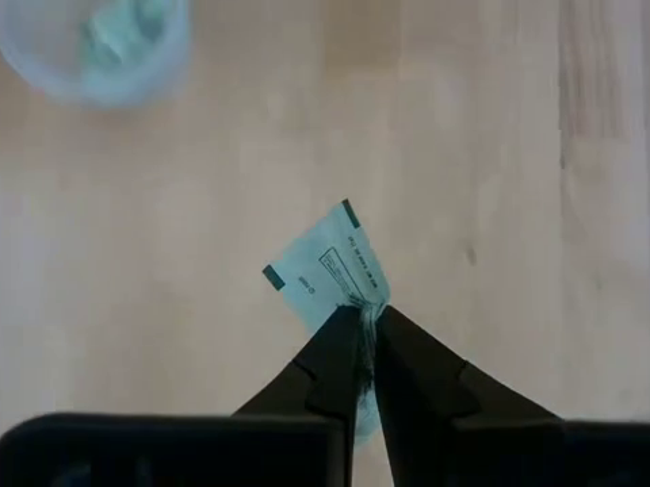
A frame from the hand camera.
The distance from the surface at (163, 88) to the surface at (152, 411) is 196 mm.
The surface at (585, 157) and the surface at (295, 367) sit about 250 mm from each other.
Along the camera's viewing axis, the surface at (83, 292) is 257 mm out.
distance from the surface at (83, 292) to the surface at (48, 342) is roughly 36 mm
The nearer to the camera, of the surface at (295, 367) and the surface at (585, 157), is the surface at (295, 367).
